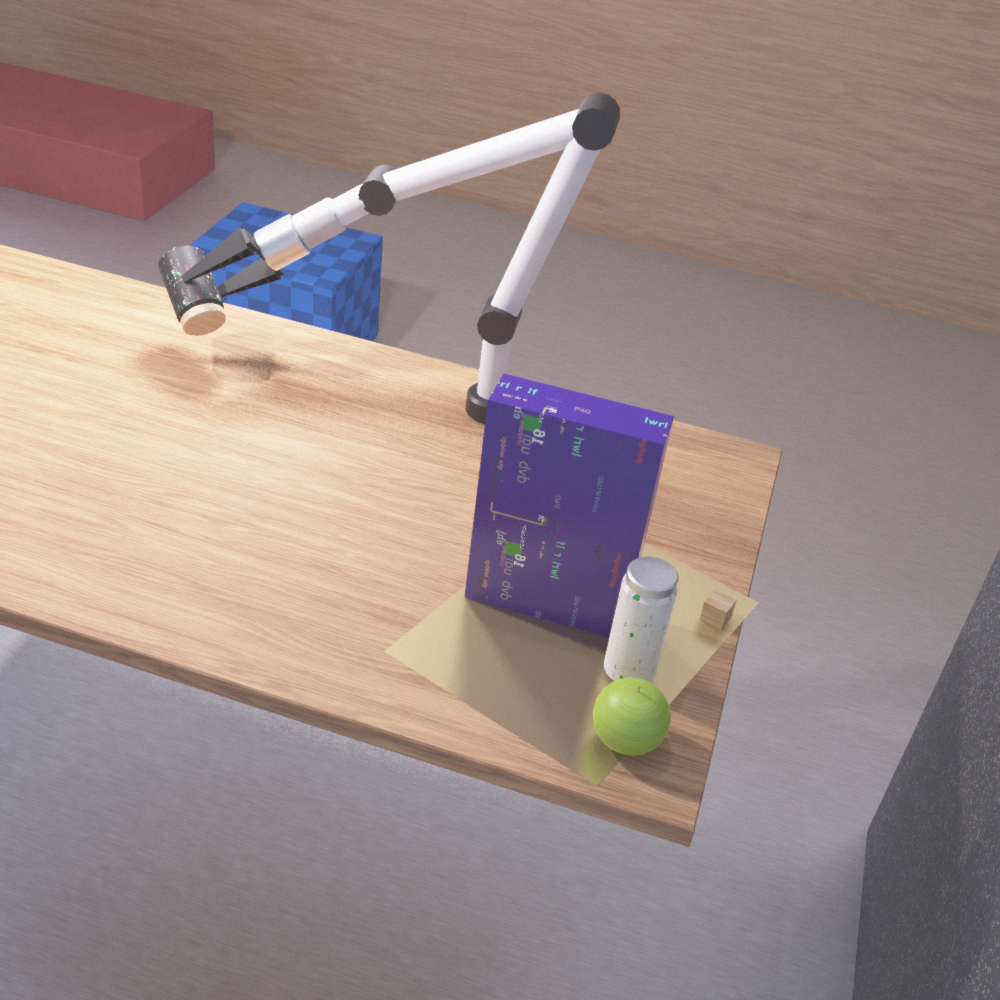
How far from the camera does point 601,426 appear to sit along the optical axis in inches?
50.11

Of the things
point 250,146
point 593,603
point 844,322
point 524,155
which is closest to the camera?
point 593,603

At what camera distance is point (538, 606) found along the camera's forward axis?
143.8 centimetres

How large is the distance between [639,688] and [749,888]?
3.187 ft

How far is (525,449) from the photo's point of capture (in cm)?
131.3

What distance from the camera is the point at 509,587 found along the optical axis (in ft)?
4.704

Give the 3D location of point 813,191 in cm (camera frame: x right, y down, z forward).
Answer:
(94.4, -92.9, 368.5)

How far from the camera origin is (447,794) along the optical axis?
7.083ft

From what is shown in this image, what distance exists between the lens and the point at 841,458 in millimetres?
3121

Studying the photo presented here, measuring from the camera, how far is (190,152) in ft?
12.756

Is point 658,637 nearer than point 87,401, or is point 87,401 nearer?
point 658,637

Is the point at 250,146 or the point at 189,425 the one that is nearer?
the point at 189,425

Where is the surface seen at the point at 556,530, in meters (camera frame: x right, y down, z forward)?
(0.063, 0.034, 1.364)

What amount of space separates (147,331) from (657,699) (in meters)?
1.022

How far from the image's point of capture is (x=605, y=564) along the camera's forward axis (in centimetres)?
137.2

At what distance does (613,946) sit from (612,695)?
2.819ft

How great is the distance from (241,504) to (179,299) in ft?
1.154
